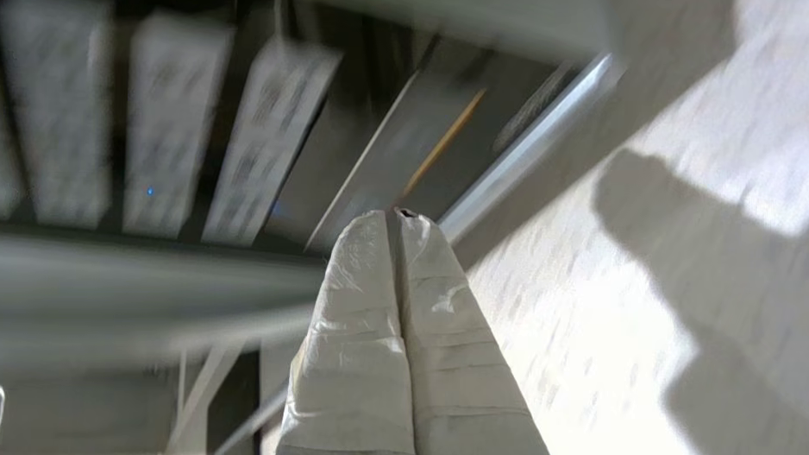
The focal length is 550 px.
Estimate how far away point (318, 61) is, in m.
0.103
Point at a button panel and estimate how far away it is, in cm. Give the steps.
Position in the image: (170, 122)
Edges: (128, 115), (209, 135)
Apparent size = sqrt((209 - 128)^2 + (135 - 115)^2) = 83 px
Physical size ≈ 1.6 cm
Depth = focal length * physical size / apparent size = 550 * 1.6 / 83 = 10.6 cm
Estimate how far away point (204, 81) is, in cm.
10.5
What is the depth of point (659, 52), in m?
0.135
